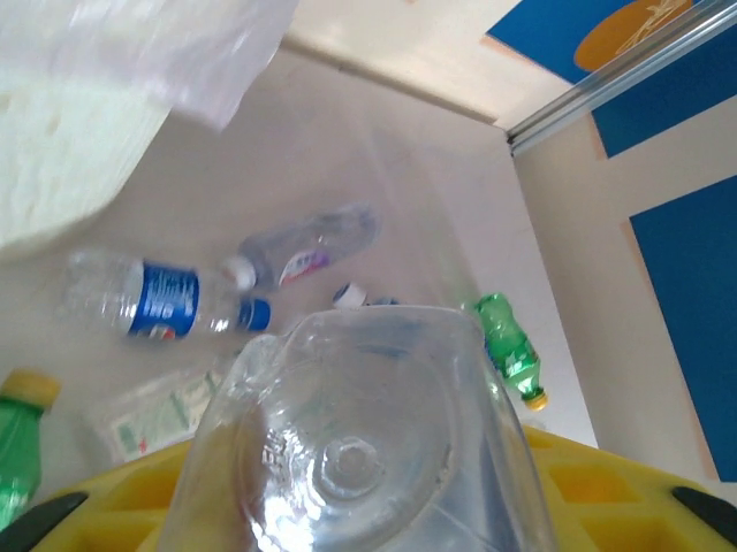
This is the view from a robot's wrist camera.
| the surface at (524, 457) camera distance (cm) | 7 |
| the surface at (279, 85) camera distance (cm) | 54 |
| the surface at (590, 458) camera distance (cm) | 7 |
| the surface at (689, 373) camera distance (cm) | 68 |
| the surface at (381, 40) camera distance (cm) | 61 |
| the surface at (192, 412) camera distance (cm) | 31 |
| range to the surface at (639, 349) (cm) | 73 |
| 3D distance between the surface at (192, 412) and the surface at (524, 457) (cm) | 29 |
